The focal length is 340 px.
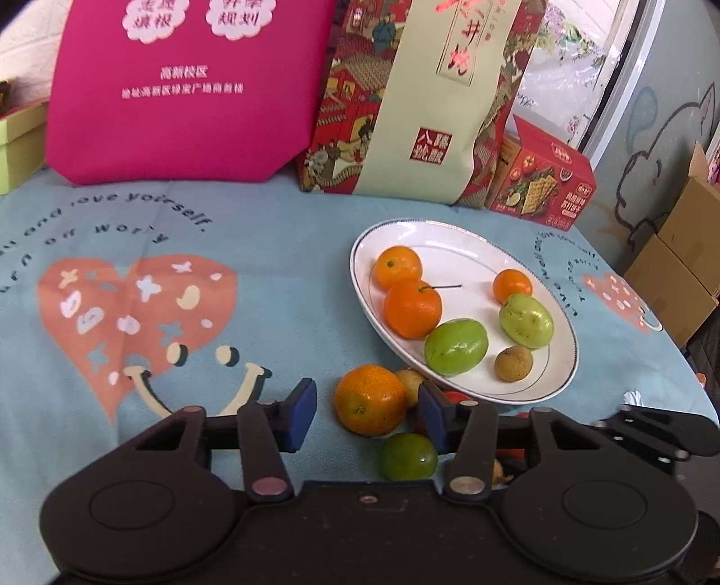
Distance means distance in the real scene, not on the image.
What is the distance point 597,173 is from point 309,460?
0.93 meters

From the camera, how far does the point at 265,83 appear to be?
0.26 m

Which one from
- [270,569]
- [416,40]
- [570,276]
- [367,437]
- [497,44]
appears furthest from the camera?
[570,276]

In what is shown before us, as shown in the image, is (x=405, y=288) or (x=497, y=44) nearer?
(x=405, y=288)

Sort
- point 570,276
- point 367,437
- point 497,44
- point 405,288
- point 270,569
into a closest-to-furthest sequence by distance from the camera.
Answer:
1. point 270,569
2. point 367,437
3. point 405,288
4. point 497,44
5. point 570,276

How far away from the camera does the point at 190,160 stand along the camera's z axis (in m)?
0.28

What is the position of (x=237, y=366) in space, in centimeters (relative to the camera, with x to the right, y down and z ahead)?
(-7.2, 3.2, 17.2)

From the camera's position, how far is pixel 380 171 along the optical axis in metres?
0.35

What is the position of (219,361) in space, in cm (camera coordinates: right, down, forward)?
(-8.2, 2.9, 17.0)

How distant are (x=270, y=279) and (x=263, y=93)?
0.20m

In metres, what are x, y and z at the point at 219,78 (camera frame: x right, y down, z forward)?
(-0.144, -0.221, 0.243)

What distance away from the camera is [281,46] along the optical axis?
0.25 metres

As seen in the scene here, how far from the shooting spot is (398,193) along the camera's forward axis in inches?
15.04

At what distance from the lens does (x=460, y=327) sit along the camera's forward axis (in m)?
0.20

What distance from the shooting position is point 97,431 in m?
0.11

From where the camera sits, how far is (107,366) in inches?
5.42

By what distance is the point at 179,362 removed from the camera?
0.524 feet

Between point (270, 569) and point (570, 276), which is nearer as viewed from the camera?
point (270, 569)

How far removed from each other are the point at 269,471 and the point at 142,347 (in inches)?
5.55

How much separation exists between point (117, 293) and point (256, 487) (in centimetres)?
18.6

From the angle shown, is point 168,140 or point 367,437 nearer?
point 367,437

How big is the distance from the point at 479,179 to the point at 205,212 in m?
0.33

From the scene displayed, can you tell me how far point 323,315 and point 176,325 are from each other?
0.315 ft
